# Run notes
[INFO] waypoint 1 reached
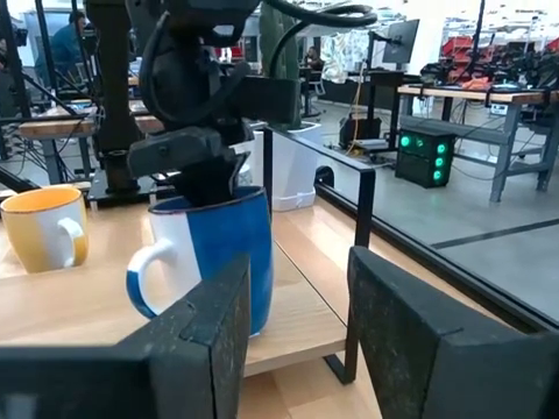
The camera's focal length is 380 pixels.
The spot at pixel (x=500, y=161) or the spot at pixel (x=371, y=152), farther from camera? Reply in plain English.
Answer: Between the spot at pixel (x=500, y=161) and the spot at pixel (x=371, y=152), the one lying at greater depth is the spot at pixel (x=371, y=152).
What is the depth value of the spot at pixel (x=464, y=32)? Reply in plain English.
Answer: The range from the camera to the spot at pixel (x=464, y=32) is 4.46 m.
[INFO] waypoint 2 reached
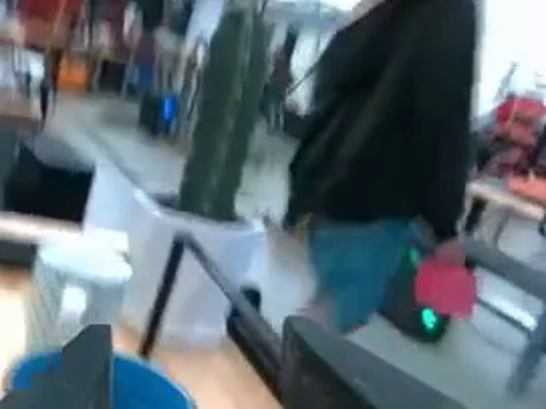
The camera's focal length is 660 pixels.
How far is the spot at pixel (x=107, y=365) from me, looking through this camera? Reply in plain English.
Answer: Measured from the camera, the spot at pixel (x=107, y=365) is 0.09 m away.
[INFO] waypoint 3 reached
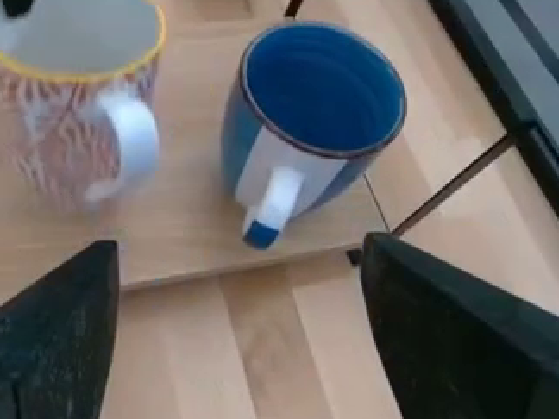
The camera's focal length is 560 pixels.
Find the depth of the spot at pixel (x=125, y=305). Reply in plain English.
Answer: From the viewpoint of this photo, the spot at pixel (x=125, y=305) is 0.35 m away.
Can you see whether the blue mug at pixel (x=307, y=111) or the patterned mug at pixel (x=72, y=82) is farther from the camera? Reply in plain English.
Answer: Between the blue mug at pixel (x=307, y=111) and the patterned mug at pixel (x=72, y=82), the one lying at greater depth is the blue mug.
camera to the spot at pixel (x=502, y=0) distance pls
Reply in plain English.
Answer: The picture puts the spot at pixel (x=502, y=0) at a depth of 2.44 m.
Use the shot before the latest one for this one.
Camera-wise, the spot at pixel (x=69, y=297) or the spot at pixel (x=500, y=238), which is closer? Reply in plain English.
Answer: In the depth comparison of the spot at pixel (x=69, y=297) and the spot at pixel (x=500, y=238), the closer one is the spot at pixel (x=69, y=297).
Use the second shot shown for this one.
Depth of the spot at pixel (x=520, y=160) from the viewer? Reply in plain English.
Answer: The spot at pixel (x=520, y=160) lies at roughly 4.71 m from the camera.
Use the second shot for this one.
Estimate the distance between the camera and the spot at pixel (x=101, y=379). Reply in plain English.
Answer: The spot at pixel (x=101, y=379) lies at roughly 0.08 m from the camera.
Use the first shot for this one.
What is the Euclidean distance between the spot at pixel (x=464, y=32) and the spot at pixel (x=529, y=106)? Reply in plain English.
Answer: Taking depth into account, the spot at pixel (x=464, y=32) and the spot at pixel (x=529, y=106) are 1.14 m apart.
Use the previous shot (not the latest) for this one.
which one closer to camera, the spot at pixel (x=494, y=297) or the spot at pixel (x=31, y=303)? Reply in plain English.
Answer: Comparing the spot at pixel (x=494, y=297) with the spot at pixel (x=31, y=303), the nearer to the camera is the spot at pixel (x=31, y=303).
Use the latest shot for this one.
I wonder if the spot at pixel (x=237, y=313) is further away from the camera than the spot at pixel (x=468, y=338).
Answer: Yes
